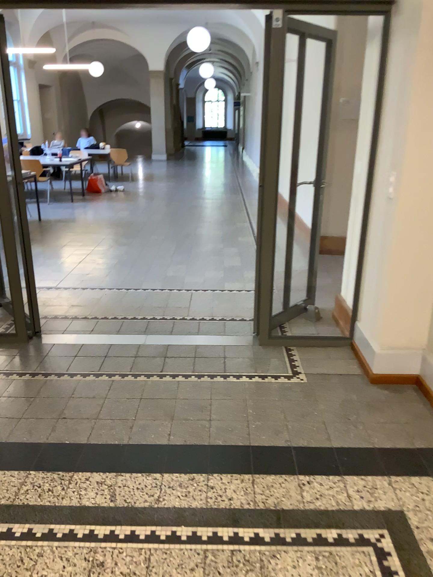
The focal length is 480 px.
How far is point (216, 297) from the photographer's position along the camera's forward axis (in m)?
4.28

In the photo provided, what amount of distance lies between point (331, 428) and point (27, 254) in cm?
228

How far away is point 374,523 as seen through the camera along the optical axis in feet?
6.22

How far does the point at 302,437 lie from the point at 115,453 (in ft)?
3.02

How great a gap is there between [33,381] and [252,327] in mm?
1536

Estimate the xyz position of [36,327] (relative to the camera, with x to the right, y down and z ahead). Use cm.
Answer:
(-128, 32, 343)

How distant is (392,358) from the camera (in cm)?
288

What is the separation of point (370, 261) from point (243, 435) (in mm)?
1384

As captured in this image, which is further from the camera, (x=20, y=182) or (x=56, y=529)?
(x=20, y=182)

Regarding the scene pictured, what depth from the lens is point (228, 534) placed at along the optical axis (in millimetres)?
1844

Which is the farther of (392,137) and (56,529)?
(392,137)

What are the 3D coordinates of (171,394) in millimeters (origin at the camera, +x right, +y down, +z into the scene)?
(-258, 655, 2793)

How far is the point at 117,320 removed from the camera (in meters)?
3.77

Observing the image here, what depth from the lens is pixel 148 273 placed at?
4.82 m

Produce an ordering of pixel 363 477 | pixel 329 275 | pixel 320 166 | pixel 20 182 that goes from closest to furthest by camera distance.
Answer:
pixel 363 477 → pixel 20 182 → pixel 320 166 → pixel 329 275

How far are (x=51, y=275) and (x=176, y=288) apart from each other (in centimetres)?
126

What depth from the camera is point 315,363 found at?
10.3ft

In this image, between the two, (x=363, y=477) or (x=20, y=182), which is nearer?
(x=363, y=477)

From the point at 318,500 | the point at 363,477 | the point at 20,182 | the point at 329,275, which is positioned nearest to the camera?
the point at 318,500

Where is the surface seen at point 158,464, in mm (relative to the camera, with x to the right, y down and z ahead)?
(-265, 838, 2203)

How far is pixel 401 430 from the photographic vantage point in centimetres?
246

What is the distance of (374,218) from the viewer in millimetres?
2977

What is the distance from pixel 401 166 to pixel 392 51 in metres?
0.63
